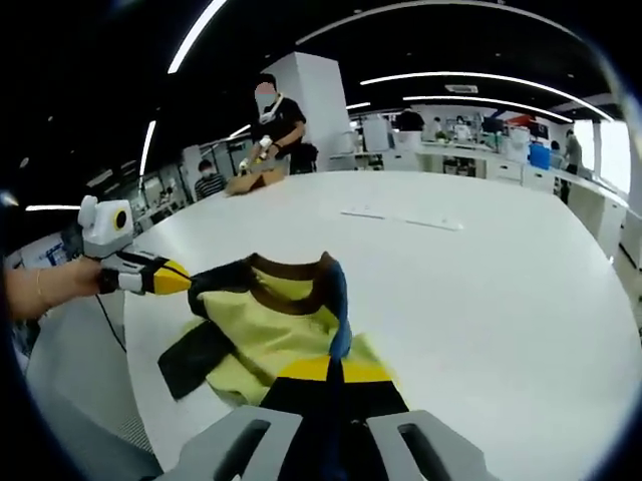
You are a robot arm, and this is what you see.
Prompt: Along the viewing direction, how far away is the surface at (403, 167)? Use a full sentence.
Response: The z-distance from the camera to the surface at (403, 167) is 2.12 meters.

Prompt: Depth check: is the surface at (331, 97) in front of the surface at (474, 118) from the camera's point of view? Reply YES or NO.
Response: YES.

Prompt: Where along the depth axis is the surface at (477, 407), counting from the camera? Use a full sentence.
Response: The distance from the camera to the surface at (477, 407) comes out to 0.11 meters.

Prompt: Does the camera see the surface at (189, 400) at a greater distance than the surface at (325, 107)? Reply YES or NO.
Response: NO.

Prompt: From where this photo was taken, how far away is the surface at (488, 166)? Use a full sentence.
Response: The surface at (488, 166) sits 1.54 meters from the camera.

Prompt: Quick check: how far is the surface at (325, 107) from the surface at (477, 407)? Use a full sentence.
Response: Between the surface at (325, 107) and the surface at (477, 407), the distance is 3.47 meters.

